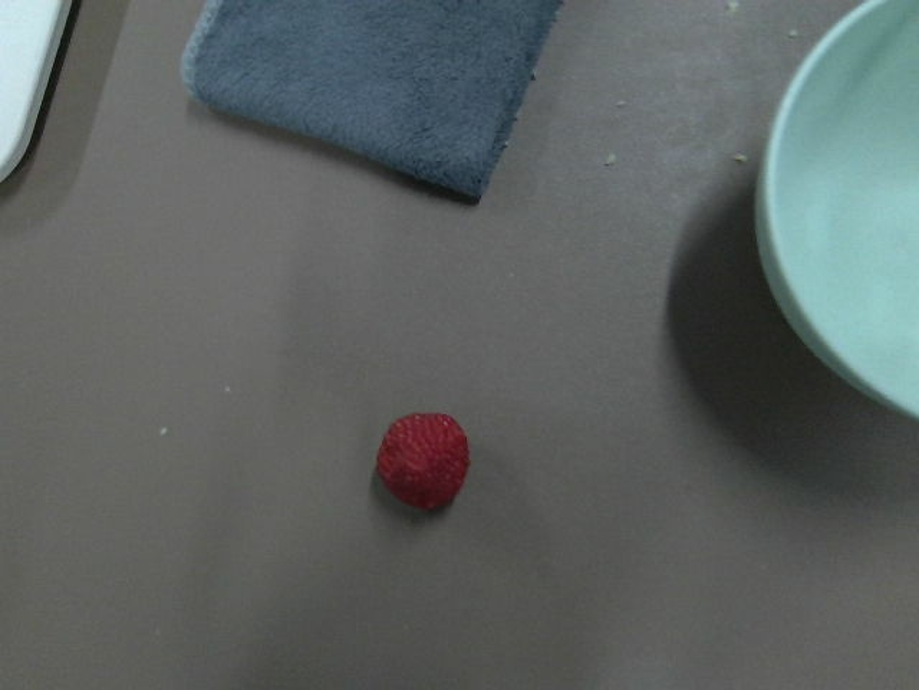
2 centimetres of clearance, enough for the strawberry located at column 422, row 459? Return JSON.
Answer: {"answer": false}
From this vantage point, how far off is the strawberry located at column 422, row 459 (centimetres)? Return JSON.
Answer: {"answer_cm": 21.3}
